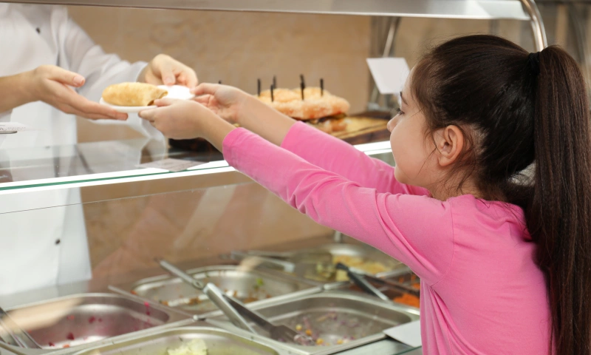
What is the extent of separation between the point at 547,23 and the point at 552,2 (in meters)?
0.09

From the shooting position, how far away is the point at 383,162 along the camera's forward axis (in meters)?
1.18

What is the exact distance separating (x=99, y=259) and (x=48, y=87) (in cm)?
42

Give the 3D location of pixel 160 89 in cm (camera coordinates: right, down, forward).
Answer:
(-24, -16, 103)

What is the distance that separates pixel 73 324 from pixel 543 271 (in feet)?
2.93

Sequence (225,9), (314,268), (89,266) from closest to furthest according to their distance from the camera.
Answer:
(225,9) → (89,266) → (314,268)

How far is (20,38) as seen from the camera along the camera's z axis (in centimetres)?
110

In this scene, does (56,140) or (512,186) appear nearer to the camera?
(512,186)

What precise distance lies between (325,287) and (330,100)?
49 centimetres

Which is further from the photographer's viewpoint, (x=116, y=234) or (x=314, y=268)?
(x=314, y=268)

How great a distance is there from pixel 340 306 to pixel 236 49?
81 centimetres

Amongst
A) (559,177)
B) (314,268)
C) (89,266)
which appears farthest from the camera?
(314,268)

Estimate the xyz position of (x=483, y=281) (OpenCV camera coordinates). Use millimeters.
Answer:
(271, 150, 839)

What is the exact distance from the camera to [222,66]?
1.54 metres

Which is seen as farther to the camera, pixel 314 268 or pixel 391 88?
pixel 314 268

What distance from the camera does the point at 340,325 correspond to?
1.35 meters

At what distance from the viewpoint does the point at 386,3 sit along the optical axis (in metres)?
1.15

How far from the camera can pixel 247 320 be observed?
1.23 metres

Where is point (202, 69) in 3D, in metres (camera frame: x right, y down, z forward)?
(-0.25, -0.29, 1.57)

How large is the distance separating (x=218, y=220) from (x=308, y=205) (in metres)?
0.55

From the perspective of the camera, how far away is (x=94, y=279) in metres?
1.26

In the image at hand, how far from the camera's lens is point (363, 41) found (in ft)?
5.85

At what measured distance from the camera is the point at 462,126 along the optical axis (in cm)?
85
